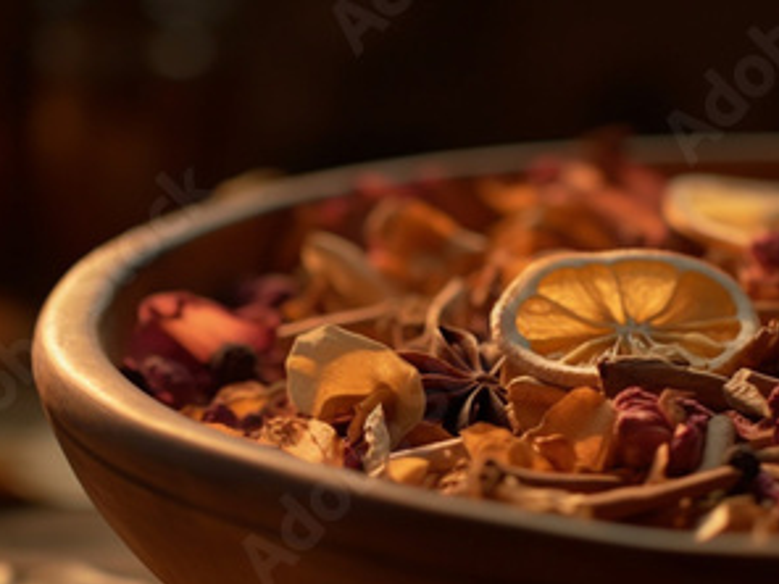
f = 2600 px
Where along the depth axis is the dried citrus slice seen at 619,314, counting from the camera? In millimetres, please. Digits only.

535

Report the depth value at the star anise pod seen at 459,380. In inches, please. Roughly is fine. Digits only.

21

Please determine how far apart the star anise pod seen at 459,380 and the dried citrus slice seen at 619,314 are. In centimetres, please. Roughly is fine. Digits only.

4

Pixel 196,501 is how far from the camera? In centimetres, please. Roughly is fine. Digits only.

46

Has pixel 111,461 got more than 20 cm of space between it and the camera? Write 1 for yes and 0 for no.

1

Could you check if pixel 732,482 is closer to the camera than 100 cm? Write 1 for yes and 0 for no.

1

